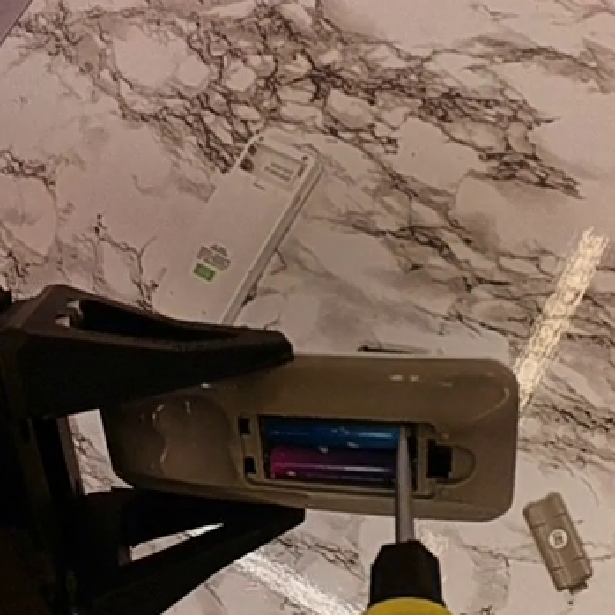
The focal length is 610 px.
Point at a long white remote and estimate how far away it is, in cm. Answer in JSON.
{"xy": [217, 261], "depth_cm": 37.3}
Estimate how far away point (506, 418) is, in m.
0.159
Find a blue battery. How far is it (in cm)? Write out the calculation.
Pixel: (281, 432)
Edges: (261, 430), (398, 438)
Apparent span = √((398 - 261)² + (438 - 430)²) = 137 px
Real span ≈ 3.9 cm
Distance = focal length · real span / apparent span = 610 · 3.9 / 137 = 17.4 cm
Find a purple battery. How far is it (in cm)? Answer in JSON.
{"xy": [355, 467], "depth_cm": 16.8}
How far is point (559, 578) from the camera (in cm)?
32.9
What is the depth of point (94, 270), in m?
0.407
